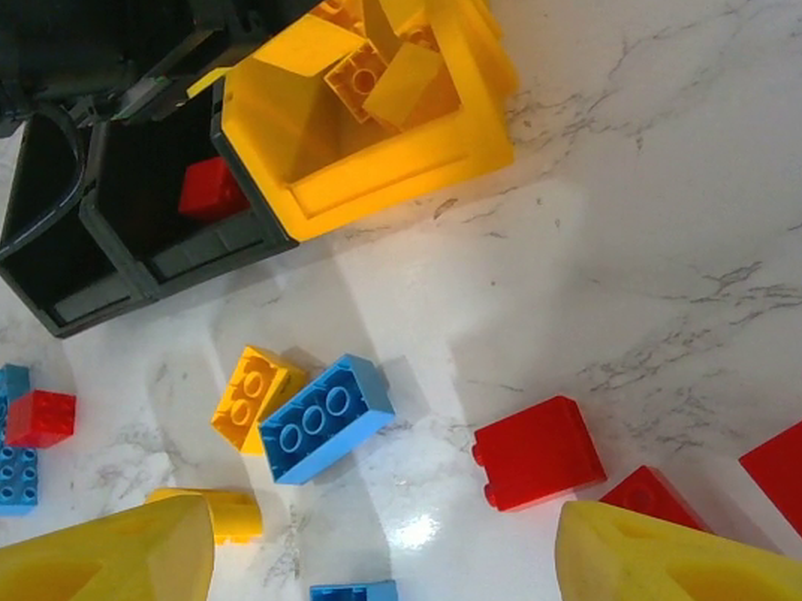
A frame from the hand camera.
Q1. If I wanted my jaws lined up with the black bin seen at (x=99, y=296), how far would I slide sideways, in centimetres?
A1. left 19.2 centimetres

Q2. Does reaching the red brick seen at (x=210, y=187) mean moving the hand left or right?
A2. left

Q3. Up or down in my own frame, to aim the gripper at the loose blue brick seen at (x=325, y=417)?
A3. down

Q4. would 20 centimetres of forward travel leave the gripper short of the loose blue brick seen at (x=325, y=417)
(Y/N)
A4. N

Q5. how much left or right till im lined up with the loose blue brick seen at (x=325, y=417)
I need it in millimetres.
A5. left 28 millimetres

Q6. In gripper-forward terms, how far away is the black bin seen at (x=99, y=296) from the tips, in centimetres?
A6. 28.7 centimetres

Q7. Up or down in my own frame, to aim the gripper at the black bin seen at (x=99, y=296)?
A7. down

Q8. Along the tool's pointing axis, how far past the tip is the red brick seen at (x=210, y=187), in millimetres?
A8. 279 millimetres

